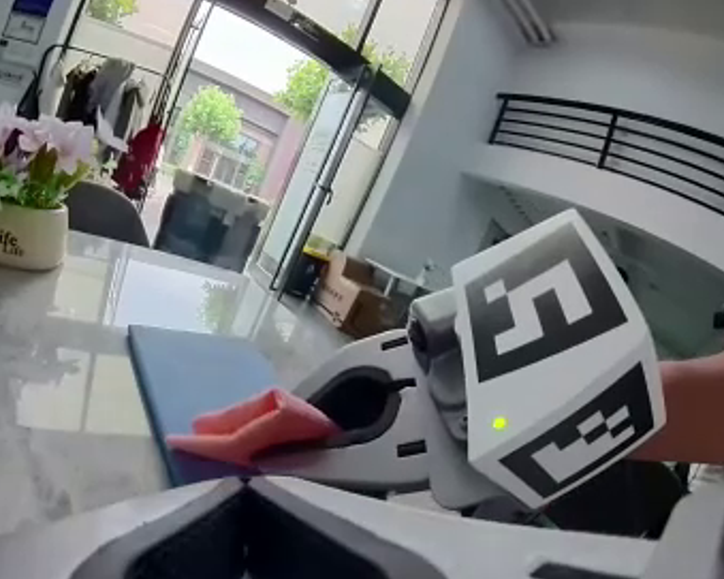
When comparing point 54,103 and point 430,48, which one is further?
point 430,48

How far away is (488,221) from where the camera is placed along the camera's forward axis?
5307mm

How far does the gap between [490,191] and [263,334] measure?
17.510 ft

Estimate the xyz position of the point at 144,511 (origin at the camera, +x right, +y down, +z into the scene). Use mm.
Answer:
(-50, 56, 56)

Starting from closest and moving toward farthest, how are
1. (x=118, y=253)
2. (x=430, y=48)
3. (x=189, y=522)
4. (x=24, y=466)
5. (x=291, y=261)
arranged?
(x=189, y=522)
(x=24, y=466)
(x=118, y=253)
(x=291, y=261)
(x=430, y=48)

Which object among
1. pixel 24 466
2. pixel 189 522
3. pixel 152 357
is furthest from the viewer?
pixel 152 357

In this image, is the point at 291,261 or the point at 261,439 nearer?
the point at 261,439

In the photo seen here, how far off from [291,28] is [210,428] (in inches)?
150.84

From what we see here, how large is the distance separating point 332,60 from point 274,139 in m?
1.069

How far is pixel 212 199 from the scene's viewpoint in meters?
1.955

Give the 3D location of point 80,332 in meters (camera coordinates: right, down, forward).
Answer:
(-0.253, 0.036, 0.217)

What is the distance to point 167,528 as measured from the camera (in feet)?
0.167

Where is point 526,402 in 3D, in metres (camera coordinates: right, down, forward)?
(0.052, 0.032, 0.098)

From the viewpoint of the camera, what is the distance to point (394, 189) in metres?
3.956

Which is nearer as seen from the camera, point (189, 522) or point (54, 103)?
point (189, 522)

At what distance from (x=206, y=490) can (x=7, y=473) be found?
0.453ft

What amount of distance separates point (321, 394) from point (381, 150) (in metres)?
4.195

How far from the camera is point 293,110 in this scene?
3.323 meters

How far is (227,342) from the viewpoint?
342 mm

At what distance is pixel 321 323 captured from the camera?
333.3 centimetres

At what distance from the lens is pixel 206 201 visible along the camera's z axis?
1.958 m

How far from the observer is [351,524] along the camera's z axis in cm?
7.1

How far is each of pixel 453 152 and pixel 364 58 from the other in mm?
1655
